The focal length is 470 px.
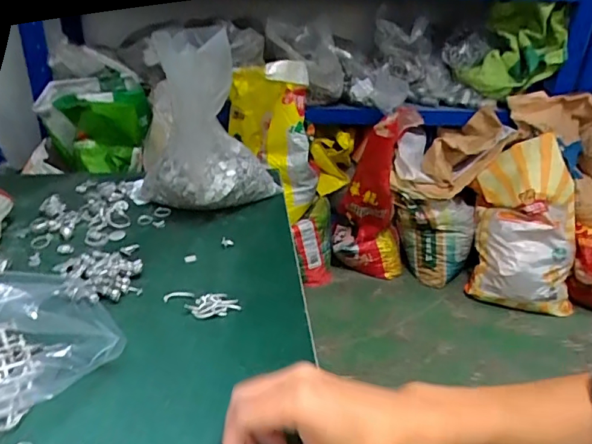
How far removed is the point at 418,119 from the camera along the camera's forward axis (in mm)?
1767

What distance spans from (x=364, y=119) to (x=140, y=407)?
161.7cm

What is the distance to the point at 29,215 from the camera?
60.6cm

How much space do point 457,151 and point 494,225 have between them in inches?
12.05

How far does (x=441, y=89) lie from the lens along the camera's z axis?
73.32 inches

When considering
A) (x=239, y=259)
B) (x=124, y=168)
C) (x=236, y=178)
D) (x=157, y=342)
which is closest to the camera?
(x=157, y=342)

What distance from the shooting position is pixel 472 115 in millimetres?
1878

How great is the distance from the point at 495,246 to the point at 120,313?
1508mm

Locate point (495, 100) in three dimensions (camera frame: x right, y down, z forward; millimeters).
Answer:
(792, -481, 1876)

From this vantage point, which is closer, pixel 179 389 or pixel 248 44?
pixel 179 389

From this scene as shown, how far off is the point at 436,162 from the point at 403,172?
140 millimetres

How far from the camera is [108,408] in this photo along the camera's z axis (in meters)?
0.363

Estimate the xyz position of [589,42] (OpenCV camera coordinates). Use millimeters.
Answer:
(1300, -795, 2099)

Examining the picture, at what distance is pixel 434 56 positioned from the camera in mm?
1786

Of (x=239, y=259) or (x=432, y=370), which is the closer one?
(x=239, y=259)

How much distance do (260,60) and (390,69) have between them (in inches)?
19.90

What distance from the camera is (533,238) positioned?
5.421ft

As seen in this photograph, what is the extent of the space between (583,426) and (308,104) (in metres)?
1.448

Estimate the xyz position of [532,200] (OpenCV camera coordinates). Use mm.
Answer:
(811, -73, 1622)

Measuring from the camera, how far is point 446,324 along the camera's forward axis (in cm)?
164.1

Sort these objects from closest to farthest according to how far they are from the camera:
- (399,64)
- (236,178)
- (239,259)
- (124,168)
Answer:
1. (239,259)
2. (236,178)
3. (124,168)
4. (399,64)

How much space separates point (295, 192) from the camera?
1.578m
